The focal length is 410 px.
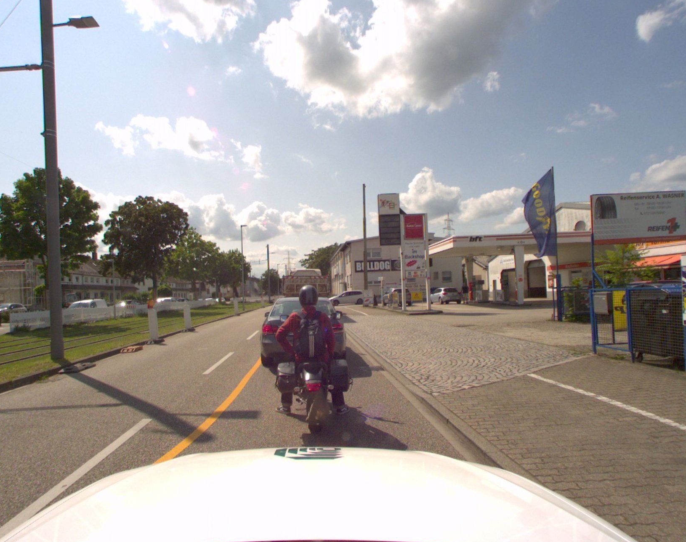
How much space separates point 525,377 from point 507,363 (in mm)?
1086

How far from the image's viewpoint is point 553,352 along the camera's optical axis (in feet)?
29.7

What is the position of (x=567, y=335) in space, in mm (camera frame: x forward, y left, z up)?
(12078, -6177, -1814)

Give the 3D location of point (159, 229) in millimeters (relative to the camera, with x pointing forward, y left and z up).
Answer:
(37611, 17702, 3855)

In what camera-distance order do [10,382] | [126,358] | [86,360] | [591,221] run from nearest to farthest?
[10,382] → [591,221] → [86,360] → [126,358]

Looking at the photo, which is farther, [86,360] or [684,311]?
[86,360]

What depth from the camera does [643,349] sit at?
758 cm

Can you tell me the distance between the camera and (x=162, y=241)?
38.7 m

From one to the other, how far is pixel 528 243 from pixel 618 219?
22.1m

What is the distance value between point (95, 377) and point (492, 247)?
29.0 m

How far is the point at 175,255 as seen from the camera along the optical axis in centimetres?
5308

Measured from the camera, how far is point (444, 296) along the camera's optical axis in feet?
119

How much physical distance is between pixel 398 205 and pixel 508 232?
8.89m

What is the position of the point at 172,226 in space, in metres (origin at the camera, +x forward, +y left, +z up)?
(41.33, 18.07, 4.64)

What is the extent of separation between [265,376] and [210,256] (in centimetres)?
5222

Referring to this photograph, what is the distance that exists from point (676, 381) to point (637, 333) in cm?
173

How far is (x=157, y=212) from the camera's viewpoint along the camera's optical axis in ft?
126

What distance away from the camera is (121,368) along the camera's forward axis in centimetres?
891

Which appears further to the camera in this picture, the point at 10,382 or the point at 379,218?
the point at 379,218

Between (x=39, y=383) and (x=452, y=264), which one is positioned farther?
(x=452, y=264)

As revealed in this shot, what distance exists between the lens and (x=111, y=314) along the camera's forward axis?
29596mm

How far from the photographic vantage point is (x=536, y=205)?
702 inches

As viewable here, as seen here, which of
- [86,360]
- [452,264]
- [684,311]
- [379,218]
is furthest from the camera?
[452,264]
